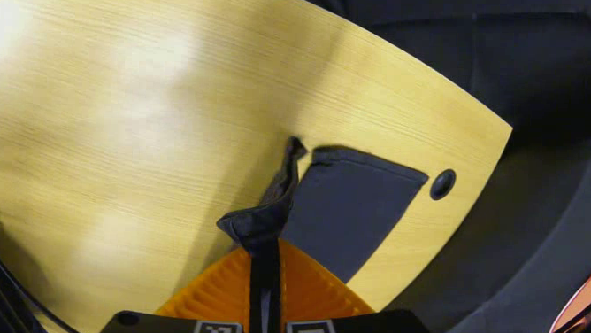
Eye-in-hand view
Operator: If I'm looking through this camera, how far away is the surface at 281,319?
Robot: 8.8 cm
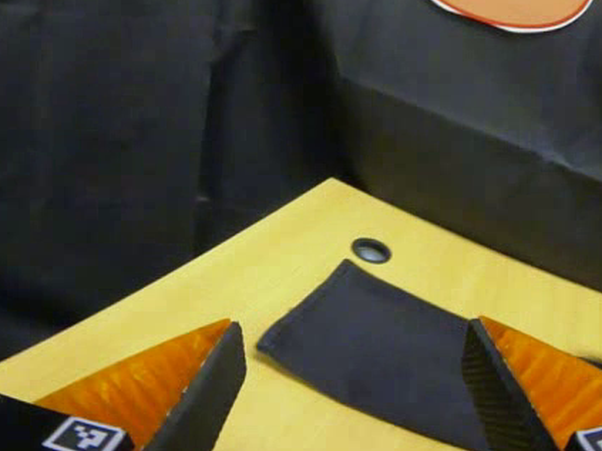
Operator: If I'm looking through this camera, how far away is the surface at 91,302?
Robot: 84.5 cm
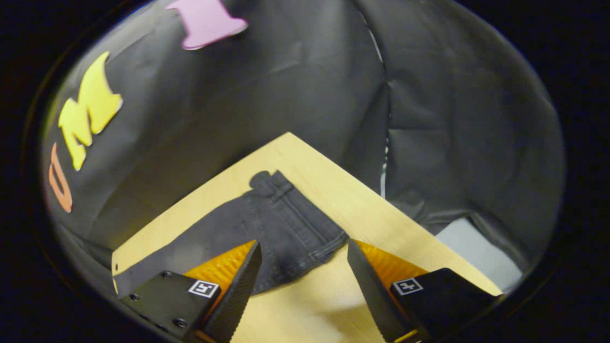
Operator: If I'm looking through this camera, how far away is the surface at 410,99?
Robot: 47.7 cm
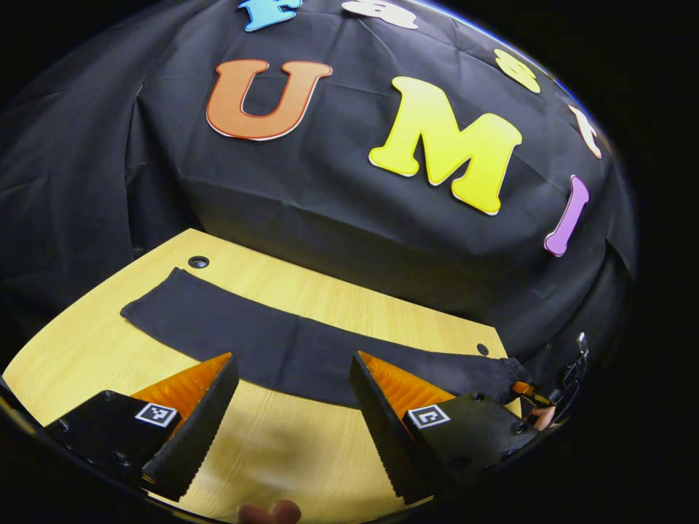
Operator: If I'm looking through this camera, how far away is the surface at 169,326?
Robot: 29.0 cm
